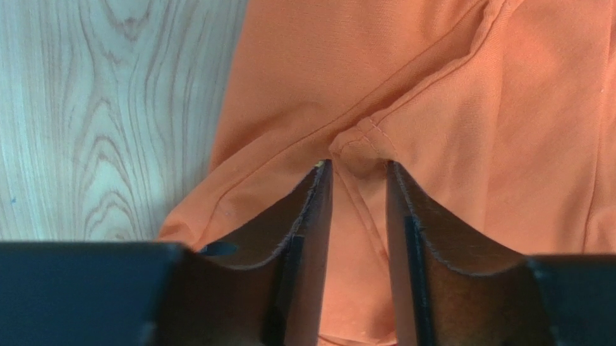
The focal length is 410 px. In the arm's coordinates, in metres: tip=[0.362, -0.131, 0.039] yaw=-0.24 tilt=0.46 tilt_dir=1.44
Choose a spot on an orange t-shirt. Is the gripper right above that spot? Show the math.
Orange t-shirt: pixel (522, 34)
Going straight down, the gripper lands at: (361, 162)
Error right in the image ≈ 0.056 m
Error up in the image ≈ 0.048 m
Image right, in the arm's axes = (cos(yaw), sin(yaw)) = (cos(-0.24), sin(-0.24)) = (0.971, -0.238)
Image up, in the arm's axes = (-sin(yaw), cos(yaw)) = (0.238, 0.971)
Move = error right · image right + error up · image up = 0.056 · (0.971, -0.238) + 0.048 · (0.238, 0.971) = (0.066, 0.033) m
Target = tip + move = (0.362, -0.131) + (0.066, 0.033) = (0.428, -0.098) m
Length of the move = √(0.066² + 0.033²) = 0.074 m
Lined up (within 0.02 m)? 0.074 ≥ 0.02, so no
